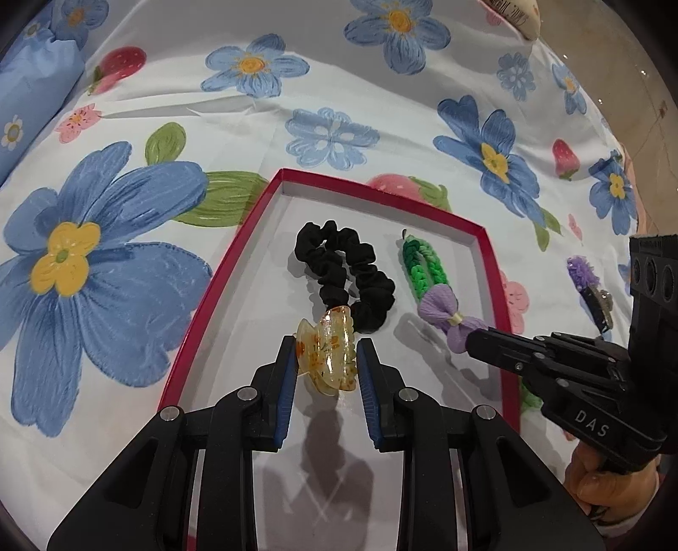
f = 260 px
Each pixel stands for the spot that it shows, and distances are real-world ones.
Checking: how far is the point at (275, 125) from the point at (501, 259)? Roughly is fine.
about 30 centimeters
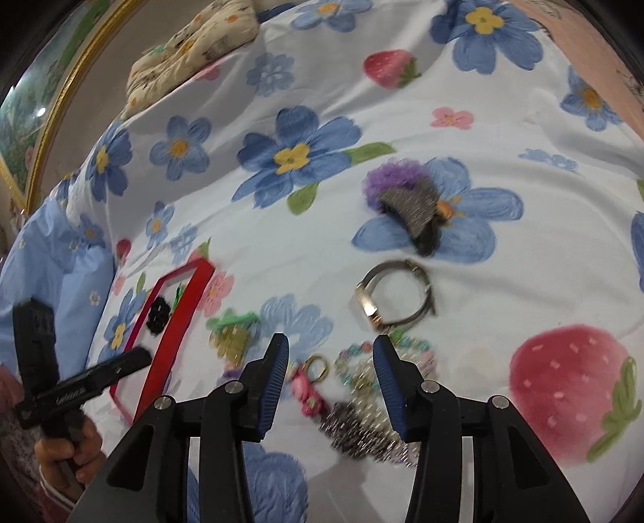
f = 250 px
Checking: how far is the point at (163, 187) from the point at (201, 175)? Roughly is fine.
about 13 centimeters
